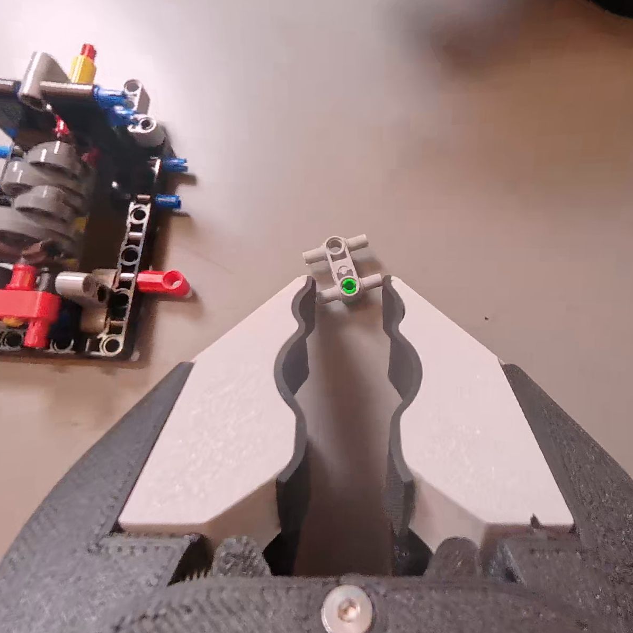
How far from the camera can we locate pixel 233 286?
162 mm

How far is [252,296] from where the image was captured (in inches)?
6.32

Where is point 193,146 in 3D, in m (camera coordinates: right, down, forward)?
(-0.049, -0.068, 0.177)

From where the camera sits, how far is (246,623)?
1.95 inches

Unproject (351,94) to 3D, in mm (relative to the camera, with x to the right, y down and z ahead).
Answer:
(16, -94, 181)

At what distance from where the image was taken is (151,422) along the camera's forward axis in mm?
83

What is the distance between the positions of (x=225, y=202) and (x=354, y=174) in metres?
0.052

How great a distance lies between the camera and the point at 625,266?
15.7 cm

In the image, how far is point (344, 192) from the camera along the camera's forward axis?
0.170 meters

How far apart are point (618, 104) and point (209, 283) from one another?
0.614 feet

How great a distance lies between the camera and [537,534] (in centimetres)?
6.0

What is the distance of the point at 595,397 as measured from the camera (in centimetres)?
14.5

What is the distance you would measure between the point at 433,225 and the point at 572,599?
0.134 metres

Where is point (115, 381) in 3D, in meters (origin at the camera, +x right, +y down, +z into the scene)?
(-0.069, 0.023, 0.155)

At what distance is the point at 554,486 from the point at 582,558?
1.2cm

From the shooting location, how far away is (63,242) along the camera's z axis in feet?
0.479

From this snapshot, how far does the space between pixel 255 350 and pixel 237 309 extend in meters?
0.062
